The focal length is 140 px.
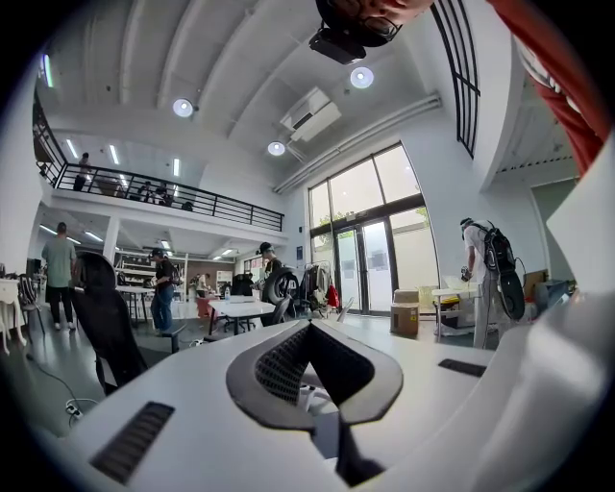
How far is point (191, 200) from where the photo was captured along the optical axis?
144.92 inches

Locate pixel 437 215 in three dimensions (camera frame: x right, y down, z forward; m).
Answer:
(2.753, -0.675, 2.411)

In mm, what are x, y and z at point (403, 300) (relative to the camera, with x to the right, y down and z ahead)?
(1954, 1076, 2544)

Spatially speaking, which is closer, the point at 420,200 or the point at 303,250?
the point at 420,200

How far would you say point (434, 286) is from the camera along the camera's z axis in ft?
8.278

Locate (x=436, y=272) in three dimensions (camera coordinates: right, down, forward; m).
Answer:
(2.832, 0.544, 2.524)

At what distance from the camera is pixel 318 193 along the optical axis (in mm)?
5009

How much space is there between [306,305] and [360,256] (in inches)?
84.40

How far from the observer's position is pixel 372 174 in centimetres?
371.1

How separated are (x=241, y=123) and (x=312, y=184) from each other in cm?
323.8

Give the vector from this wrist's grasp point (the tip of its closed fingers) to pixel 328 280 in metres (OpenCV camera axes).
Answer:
(0.577, 0.854, 3.842)

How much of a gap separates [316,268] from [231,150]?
5.252 meters

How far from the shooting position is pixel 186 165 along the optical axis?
4031 millimetres

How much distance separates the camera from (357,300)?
3769 millimetres

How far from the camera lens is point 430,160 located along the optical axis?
245.6cm

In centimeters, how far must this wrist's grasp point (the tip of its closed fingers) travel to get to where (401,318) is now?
295.9

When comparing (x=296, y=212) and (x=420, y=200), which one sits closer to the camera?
(x=420, y=200)

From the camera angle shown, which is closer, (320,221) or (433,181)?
(433,181)

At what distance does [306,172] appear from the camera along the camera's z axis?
476.5cm

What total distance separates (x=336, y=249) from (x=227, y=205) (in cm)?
385.5

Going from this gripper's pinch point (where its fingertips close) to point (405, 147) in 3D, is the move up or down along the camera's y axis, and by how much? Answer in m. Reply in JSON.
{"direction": "up", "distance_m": 2.618}

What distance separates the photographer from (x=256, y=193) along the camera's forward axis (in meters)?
5.161

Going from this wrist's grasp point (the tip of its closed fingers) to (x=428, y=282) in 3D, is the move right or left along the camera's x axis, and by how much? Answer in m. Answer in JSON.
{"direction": "right", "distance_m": 2.693}

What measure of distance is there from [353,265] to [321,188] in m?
2.899

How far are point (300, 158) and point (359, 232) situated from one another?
10.989 feet
